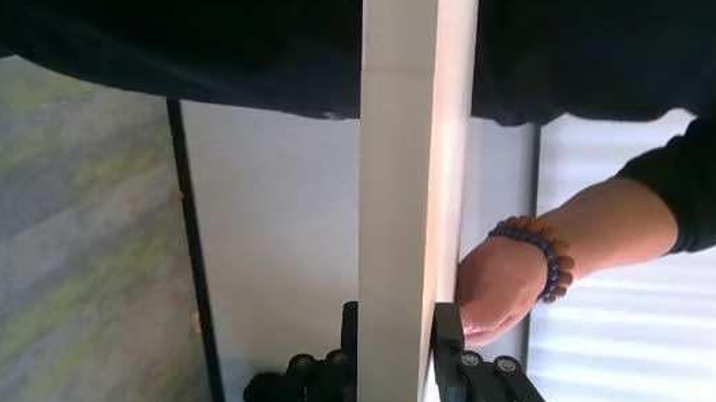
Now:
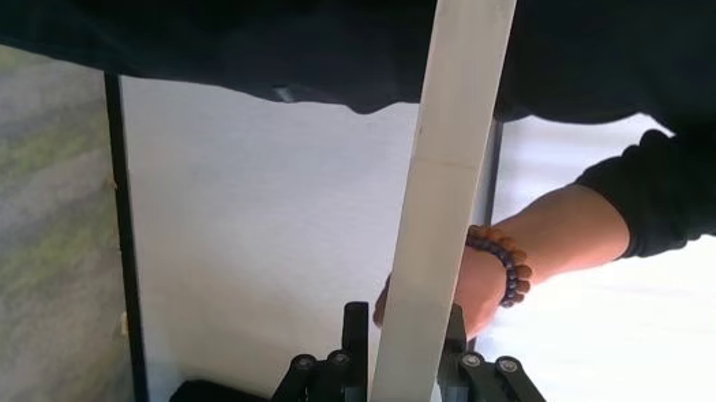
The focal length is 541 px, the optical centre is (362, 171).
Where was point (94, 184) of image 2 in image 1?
[163, 195]
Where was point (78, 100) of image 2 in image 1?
[145, 119]
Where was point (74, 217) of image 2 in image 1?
[148, 226]
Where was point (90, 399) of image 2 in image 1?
[173, 393]
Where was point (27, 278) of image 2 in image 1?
[114, 283]
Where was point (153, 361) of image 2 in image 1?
[225, 357]
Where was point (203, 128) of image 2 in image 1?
[258, 136]
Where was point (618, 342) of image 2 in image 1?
[673, 315]
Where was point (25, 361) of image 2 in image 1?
[117, 358]
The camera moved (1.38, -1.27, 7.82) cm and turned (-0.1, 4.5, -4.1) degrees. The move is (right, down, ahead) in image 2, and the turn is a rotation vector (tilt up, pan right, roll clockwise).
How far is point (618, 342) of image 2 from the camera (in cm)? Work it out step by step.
Same point in image 1: (673, 315)
Lens distortion: small
Without the rotation = (673, 315) rotated by (0.1, -4.5, 4.1) degrees = (608, 328)
Shift in y = 328 - 342 = -14 px
Pixels from centre = 328 - 171 = 157 px
Depth = (focal length * move down - pixels from centre * move ahead) / shift = (541 * (-1.27) - 157 * 7.82) / (-14) = (-687.07 - 1227.74) / (-14) = -1914.81 / (-14) = 136.8 cm
